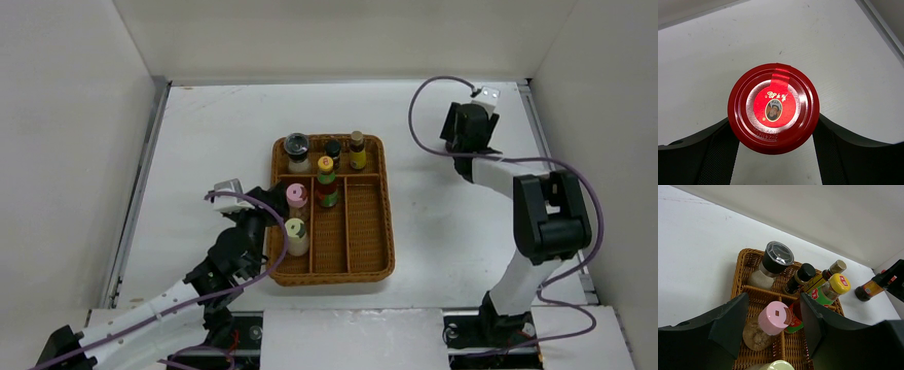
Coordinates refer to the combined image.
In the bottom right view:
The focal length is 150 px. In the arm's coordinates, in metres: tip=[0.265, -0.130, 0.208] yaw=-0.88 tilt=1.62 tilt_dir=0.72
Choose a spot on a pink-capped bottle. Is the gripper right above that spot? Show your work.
Pink-capped bottle: pixel (773, 318)
Going straight down, the gripper lands at: (726, 352)
Error right in the image ≈ 0.040 m
Error up in the image ≈ 0.024 m
Image right, in the arm's axes = (cos(yaw), sin(yaw)) = (cos(-0.88), sin(-0.88)) = (0.637, -0.771)
Image up, in the arm's axes = (-sin(yaw), cos(yaw)) = (0.771, 0.637)
Move = error right · image right + error up · image up = 0.040 · (0.637, -0.771) + 0.024 · (0.771, 0.637) = (0.044, -0.016) m
New position = tip + move = (0.265, -0.130) + (0.044, -0.016) = (0.309, -0.146) m
Length of the move = √(0.044² + (-0.016)²) = 0.047 m
Lined up (within 0.02 m)? 0.047 ≥ 0.02, so no
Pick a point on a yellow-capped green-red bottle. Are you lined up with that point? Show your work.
Yellow-capped green-red bottle: pixel (830, 289)
Going straight down, the gripper lands at: (726, 352)
Error right in the image ≈ 0.105 m
Error up in the image ≈ 0.058 m
Image right, in the arm's axes = (cos(yaw), sin(yaw)) = (cos(-0.88), sin(-0.88)) = (0.637, -0.771)
Image up, in the arm's axes = (-sin(yaw), cos(yaw)) = (0.771, 0.637)
Move = error right · image right + error up · image up = 0.105 · (0.637, -0.771) + 0.058 · (0.771, 0.637) = (0.112, -0.044) m
New position = tip + move = (0.265, -0.130) + (0.112, -0.044) = (0.377, -0.174) m
Length of the move = √(0.112² + (-0.044)²) = 0.120 m
Lined up (within 0.02 m)? 0.120 ≥ 0.02, so no
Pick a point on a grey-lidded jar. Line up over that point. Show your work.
Grey-lidded jar: pixel (772, 261)
Going straight down, the gripper lands at: (726, 352)
Error right in the image ≈ 0.025 m
Error up in the image ≈ 0.130 m
Image right, in the arm's axes = (cos(yaw), sin(yaw)) = (cos(-0.88), sin(-0.88)) = (0.637, -0.771)
Image up, in the arm's axes = (-sin(yaw), cos(yaw)) = (0.771, 0.637)
Move = error right · image right + error up · image up = 0.025 · (0.637, -0.771) + 0.130 · (0.771, 0.637) = (0.116, 0.064) m
New position = tip + move = (0.265, -0.130) + (0.116, 0.064) = (0.381, -0.066) m
Length of the move = √(0.116² + 0.064²) = 0.132 m
Already lined up (within 0.02 m)? 0.132 ≥ 0.02, so no
